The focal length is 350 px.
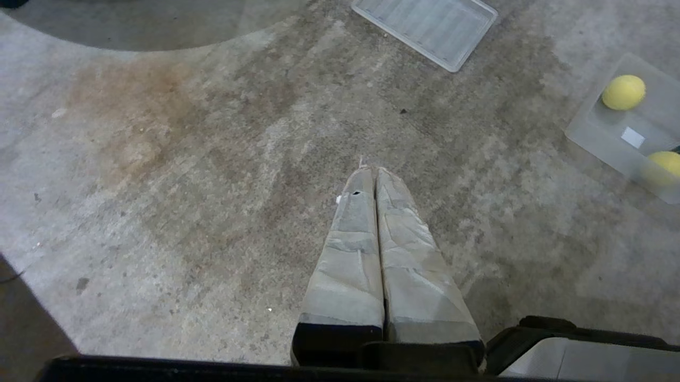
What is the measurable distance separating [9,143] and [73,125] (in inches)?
4.73

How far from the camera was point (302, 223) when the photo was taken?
64.2 cm

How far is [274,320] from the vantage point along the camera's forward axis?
1.983ft

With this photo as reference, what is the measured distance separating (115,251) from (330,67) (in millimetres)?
544

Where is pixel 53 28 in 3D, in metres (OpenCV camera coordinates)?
(-0.604, -0.355, 0.718)

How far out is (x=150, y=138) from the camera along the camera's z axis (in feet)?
2.20

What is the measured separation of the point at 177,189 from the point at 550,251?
0.71 metres

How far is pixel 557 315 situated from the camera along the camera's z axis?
0.62 m

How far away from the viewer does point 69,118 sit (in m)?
0.68

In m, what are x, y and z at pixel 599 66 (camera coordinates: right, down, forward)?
(0.556, -0.281, 0.729)

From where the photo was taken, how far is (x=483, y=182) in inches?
26.25

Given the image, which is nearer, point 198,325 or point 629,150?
point 198,325

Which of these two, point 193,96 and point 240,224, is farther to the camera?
point 193,96

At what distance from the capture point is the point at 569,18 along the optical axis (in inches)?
29.67

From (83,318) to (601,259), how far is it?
947mm

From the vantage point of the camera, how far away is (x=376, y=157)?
673mm

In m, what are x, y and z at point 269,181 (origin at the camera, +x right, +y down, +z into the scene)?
(-0.135, -0.028, 0.657)

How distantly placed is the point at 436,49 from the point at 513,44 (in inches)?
6.70

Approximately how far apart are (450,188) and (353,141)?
0.688 ft

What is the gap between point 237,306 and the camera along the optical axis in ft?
1.99
